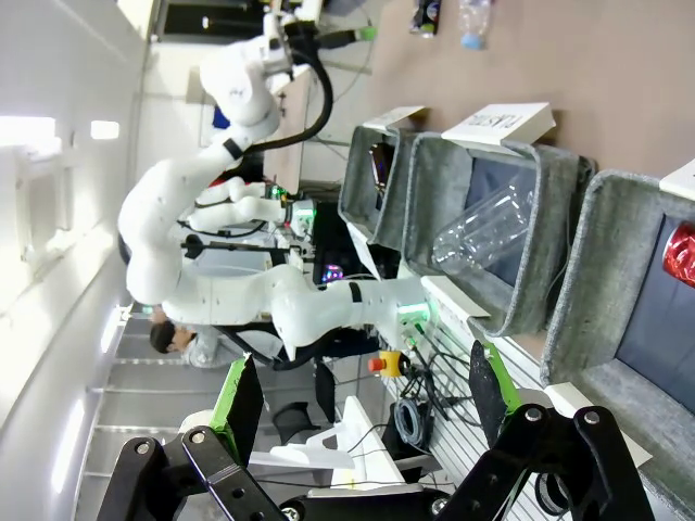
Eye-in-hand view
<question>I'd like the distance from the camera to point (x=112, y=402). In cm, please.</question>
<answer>~342.8 cm</answer>
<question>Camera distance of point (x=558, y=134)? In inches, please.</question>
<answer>~17.2 in</answer>
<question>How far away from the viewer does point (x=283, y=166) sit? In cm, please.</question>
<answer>~208.7 cm</answer>
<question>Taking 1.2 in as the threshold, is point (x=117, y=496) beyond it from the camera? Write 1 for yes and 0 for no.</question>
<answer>1</answer>
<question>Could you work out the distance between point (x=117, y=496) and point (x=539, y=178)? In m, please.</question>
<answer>~0.400 m</answer>
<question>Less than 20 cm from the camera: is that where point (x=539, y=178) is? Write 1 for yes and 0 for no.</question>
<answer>0</answer>
